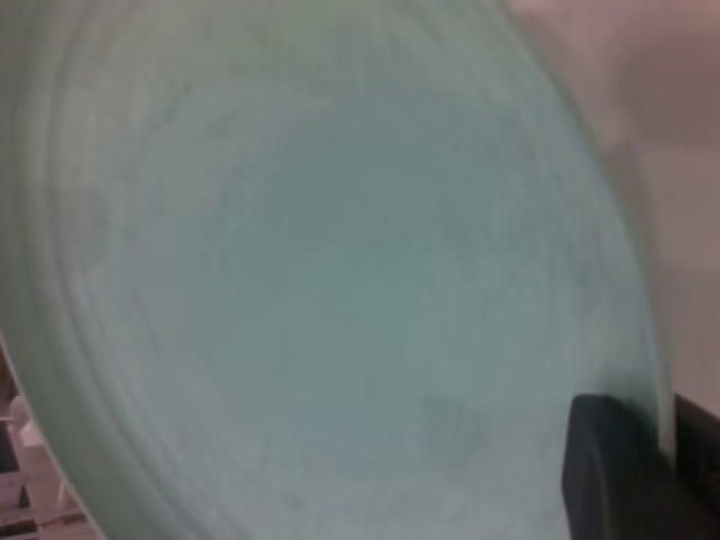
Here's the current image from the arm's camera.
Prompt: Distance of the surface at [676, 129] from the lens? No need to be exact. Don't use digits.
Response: Eighteen centimetres.

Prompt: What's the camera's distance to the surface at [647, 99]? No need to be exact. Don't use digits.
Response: Nineteen centimetres.

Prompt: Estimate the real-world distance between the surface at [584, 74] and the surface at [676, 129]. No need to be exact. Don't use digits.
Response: Four centimetres.

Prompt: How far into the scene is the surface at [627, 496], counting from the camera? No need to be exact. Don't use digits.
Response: Nine centimetres.

